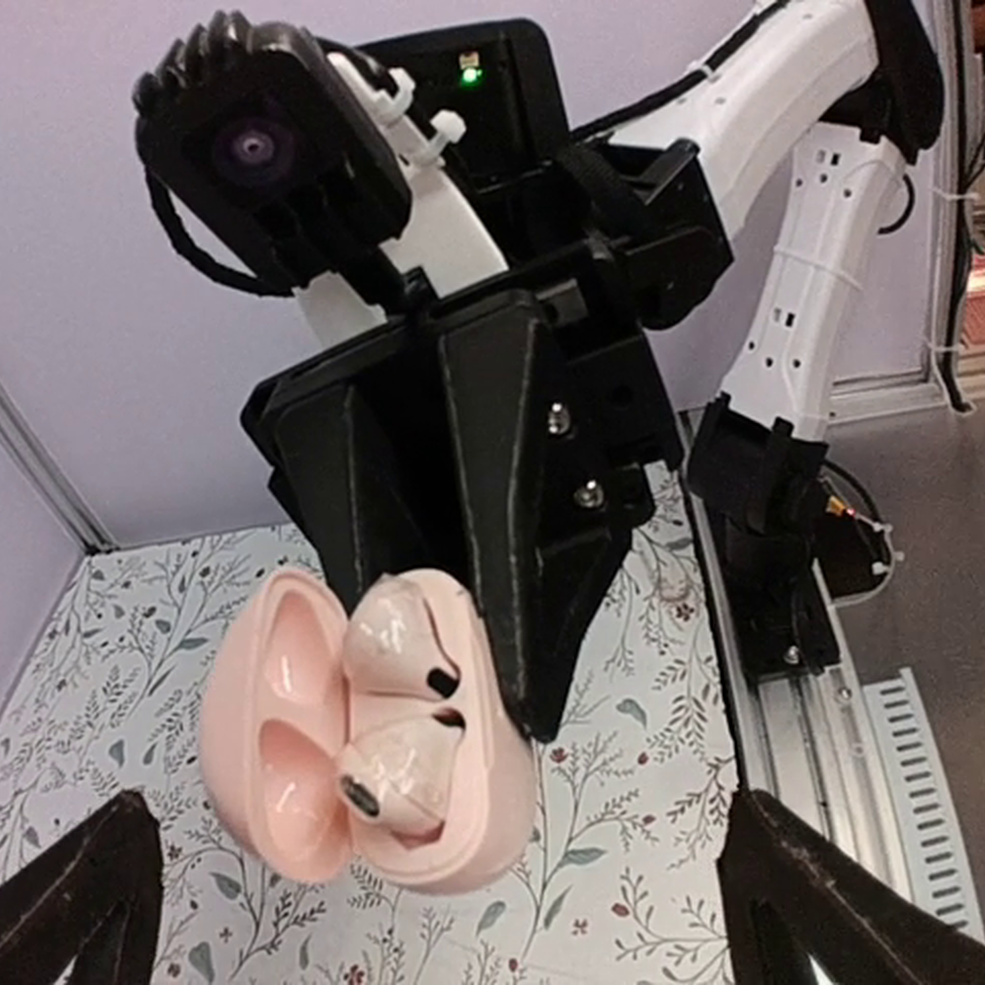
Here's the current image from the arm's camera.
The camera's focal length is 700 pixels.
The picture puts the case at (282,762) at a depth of 9 centimetres.
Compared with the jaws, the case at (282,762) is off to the left.
